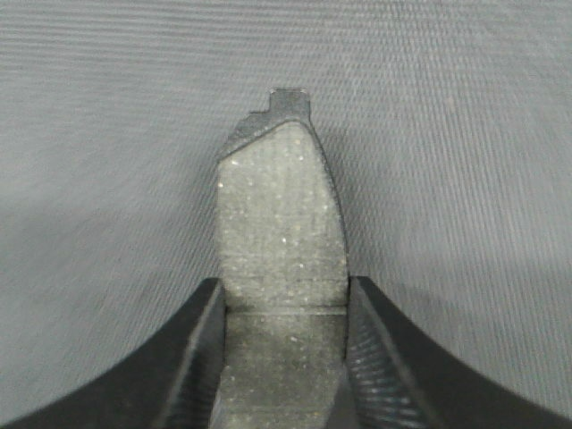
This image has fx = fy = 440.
| sensor-to-pixel (550,16) distance (cm) | 13 |
| pixel (550,16) ↔ pixel (472,291) distance (cm) | 9 |
| pixel (348,295) distance from pixel (455,277) (cm) | 5 |
